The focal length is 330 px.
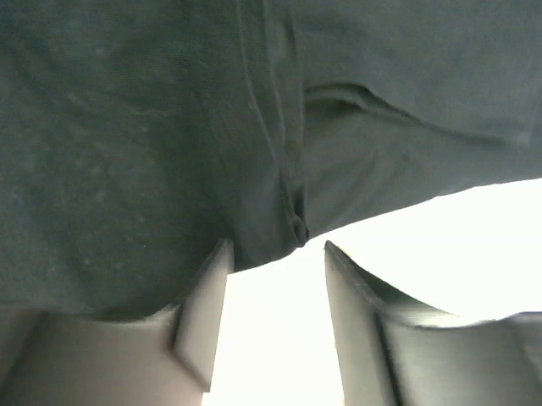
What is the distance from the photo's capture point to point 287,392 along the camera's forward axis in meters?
0.231

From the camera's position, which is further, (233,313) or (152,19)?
(233,313)

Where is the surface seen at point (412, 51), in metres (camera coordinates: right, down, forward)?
(0.067, -0.079, 0.165)

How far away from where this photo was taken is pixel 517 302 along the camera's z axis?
0.965 ft

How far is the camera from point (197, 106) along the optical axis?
0.459 ft

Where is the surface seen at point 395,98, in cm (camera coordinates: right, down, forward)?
(6.1, -5.7, 17.3)

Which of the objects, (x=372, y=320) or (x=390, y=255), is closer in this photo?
(x=372, y=320)

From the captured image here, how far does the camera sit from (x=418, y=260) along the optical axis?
9.12 inches

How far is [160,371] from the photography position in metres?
0.068

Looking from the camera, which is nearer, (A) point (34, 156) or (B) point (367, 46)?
(A) point (34, 156)

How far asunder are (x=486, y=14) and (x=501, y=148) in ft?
0.276

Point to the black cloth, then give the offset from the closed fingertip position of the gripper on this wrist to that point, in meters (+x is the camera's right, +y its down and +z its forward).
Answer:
(127, 127), offset (-0.060, -0.051, -0.013)

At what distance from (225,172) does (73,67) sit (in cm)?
7.1

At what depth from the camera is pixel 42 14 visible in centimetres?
11.5

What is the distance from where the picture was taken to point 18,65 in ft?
0.389

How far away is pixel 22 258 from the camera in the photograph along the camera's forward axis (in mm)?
140

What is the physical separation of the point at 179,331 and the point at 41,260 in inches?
3.98

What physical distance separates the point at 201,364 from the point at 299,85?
119 millimetres
